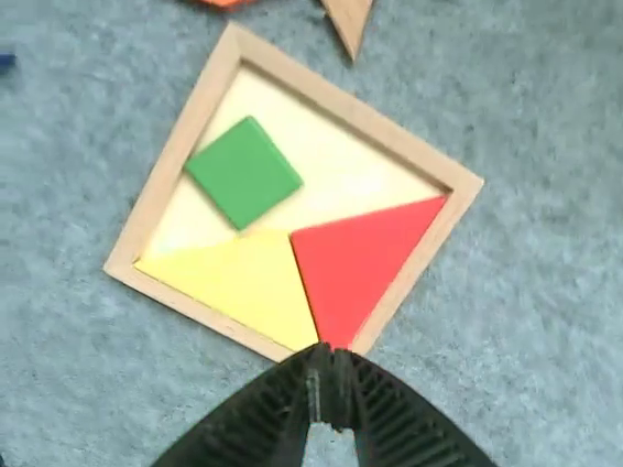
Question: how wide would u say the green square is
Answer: 35mm.

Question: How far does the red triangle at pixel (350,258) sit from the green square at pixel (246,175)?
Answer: 56mm.

